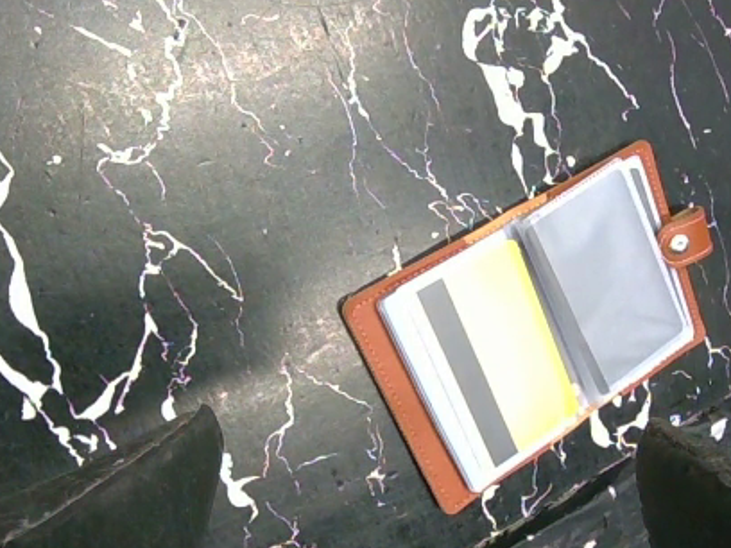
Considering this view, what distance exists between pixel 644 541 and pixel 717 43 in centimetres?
24.7

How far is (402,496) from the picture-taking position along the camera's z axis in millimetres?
289

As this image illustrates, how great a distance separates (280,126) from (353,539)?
0.543 ft

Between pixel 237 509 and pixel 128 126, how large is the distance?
0.143 meters

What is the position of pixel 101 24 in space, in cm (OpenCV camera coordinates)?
(-8.4, -8.0, 24.2)

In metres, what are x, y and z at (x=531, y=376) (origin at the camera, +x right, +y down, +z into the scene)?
(0.071, 0.044, 0.294)

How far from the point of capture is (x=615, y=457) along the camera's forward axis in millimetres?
325

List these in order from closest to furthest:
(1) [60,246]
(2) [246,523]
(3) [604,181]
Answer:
(1) [60,246], (2) [246,523], (3) [604,181]

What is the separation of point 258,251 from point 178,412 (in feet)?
0.214

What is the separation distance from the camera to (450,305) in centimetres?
27.9

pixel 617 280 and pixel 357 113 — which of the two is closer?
pixel 357 113

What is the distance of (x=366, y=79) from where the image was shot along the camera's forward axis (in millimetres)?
272

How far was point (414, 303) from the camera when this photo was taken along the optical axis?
0.274 m

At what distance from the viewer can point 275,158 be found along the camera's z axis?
263 millimetres

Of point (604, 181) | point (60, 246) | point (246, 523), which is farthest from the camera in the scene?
point (604, 181)

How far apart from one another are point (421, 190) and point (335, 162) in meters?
0.036

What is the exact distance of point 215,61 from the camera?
0.254m

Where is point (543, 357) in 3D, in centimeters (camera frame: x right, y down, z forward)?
(7.7, 3.6, 29.5)

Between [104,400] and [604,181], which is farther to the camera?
[604,181]

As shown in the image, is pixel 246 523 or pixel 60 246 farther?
pixel 246 523

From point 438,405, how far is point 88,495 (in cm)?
19.6

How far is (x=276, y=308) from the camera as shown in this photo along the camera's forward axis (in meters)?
0.267

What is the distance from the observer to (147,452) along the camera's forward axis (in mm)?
119
